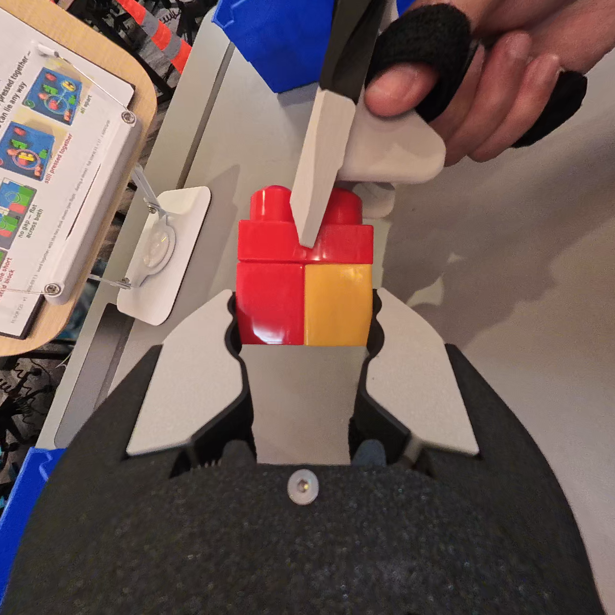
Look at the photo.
> What's the depth to the holder near x=50, y=166? Answer in metres. Tell me briefly.
I'd say 0.251 m.
> How far apart are the grey table near x=499, y=299 and the point at x=590, y=18 in real space, point to point? Answer in metres. Tell me briefly.
They're about 0.138 m apart.
> Estimate the camera's range to the red two-stud block near x=266, y=244. Answer in metres. Tell me briefly.
The depth is 0.114 m.
> Which is closer to where the photo was taken from, the yellow block near x=338, y=302 or the grey table near x=499, y=299? Tell me briefly.
The yellow block, I think.
